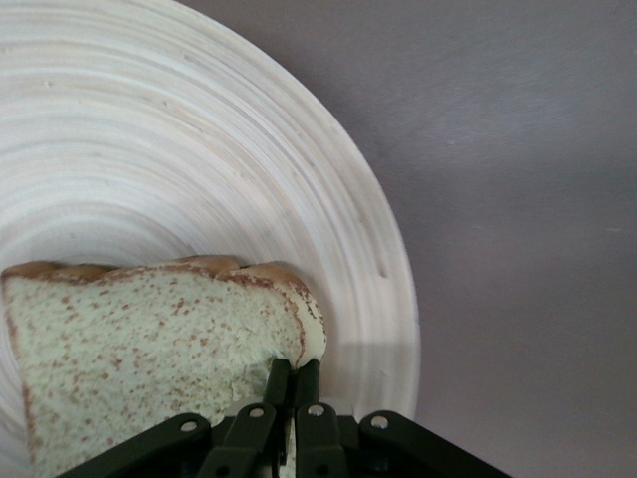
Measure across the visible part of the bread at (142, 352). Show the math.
Physical span ≈ 13.3 cm
Edge pixels: (20, 373), (322, 322)
Span in the image = √((322 - 20)² + (373 - 322)²) = 306 px
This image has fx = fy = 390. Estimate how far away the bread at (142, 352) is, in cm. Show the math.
Depth = focal length · physical span / span in the image = 390 · 13.3 / 306 = 17.0 cm
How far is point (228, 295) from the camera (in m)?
0.155
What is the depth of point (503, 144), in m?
0.191
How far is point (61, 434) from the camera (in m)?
0.166
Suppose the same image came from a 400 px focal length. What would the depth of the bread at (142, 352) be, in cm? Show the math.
Depth = focal length · physical span / span in the image = 400 · 13.3 / 306 = 17.4 cm
